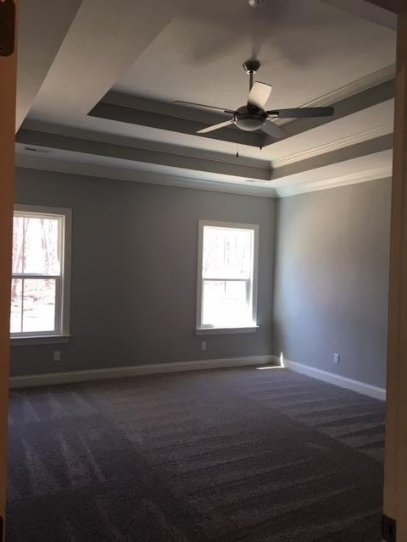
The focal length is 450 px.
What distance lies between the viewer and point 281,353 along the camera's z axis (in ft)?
22.1

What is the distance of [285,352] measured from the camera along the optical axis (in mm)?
6637

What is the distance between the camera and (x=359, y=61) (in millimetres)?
3355

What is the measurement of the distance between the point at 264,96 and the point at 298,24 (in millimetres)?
510

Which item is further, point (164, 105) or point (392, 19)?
point (164, 105)

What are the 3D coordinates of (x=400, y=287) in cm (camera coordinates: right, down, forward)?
(42, 4, 96)

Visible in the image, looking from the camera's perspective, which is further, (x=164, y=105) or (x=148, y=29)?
(x=164, y=105)

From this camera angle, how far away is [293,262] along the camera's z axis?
6.50 meters

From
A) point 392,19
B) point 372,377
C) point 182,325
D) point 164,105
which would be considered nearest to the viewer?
point 392,19

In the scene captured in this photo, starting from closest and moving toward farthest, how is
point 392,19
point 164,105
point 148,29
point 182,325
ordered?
1. point 392,19
2. point 148,29
3. point 164,105
4. point 182,325

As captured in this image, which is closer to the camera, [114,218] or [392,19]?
[392,19]

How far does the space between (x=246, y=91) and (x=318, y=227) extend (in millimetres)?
2572

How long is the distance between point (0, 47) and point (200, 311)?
227 inches

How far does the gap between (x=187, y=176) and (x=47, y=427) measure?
11.4ft

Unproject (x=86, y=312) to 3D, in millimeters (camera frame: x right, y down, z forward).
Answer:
(-1456, 510, 5559)

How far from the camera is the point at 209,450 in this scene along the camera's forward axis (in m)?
3.57

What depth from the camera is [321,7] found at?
2.71 metres

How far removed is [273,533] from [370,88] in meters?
3.36

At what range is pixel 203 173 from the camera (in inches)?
223

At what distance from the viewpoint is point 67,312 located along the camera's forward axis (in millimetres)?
5441

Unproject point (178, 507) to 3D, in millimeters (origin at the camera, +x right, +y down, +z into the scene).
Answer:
(-153, 1445, 2734)

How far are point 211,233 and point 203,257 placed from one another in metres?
0.38

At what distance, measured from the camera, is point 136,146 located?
5105 mm
